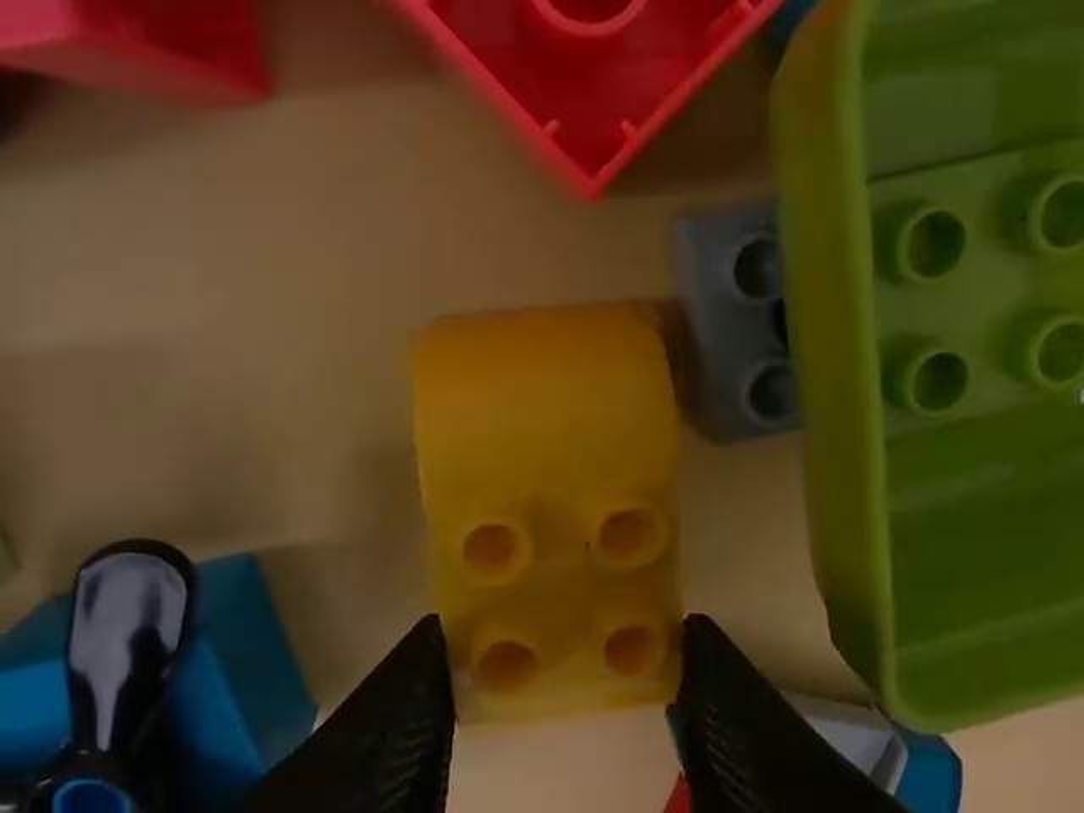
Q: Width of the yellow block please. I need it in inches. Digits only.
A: 1.2
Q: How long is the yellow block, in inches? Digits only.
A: 2.1
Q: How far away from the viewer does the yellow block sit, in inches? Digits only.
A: 3.0
